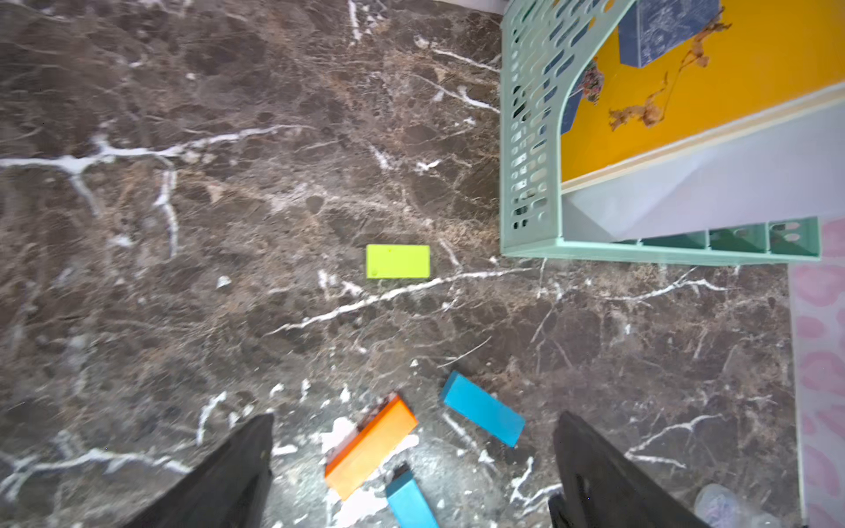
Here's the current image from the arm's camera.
Operator: Robot, how far forward along the approach axis is the green block at pixel (398,261) from your fingertips (meters)? Leave out the unit.
Robot: 0.191
Operator: What is the lateral distance, with direction, from the gripper tips to the green block at pixel (398,261) (meters)? Leave out the unit. Use signs: + is left.
Robot: +0.015
